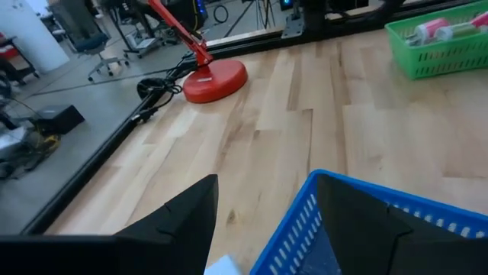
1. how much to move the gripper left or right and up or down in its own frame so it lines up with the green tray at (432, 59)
10.0 in right; 1.7 in up
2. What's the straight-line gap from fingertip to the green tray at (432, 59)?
14.6 in
